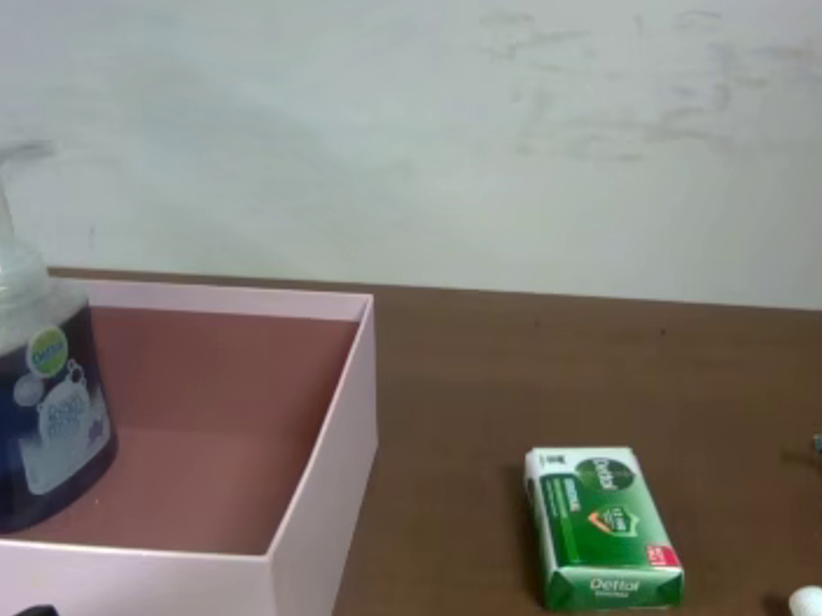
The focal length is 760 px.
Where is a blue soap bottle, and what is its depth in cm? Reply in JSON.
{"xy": [3, 339], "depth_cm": 31.9}
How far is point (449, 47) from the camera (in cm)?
54.2
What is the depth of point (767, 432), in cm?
44.9
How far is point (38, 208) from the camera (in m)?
0.635
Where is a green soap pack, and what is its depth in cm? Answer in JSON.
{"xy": [610, 558], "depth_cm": 31.5}
